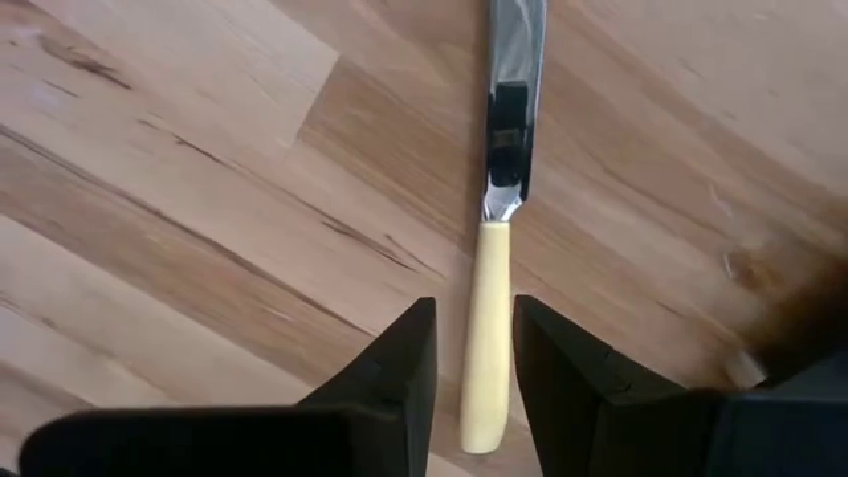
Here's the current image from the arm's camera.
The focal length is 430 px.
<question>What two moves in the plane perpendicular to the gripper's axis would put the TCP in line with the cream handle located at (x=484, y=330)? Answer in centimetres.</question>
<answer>right: 1.1 / down: 3.5</answer>
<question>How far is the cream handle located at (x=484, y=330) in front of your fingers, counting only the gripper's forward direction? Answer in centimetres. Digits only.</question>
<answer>4.7</answer>
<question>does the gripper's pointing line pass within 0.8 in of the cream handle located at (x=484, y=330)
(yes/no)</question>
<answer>no</answer>
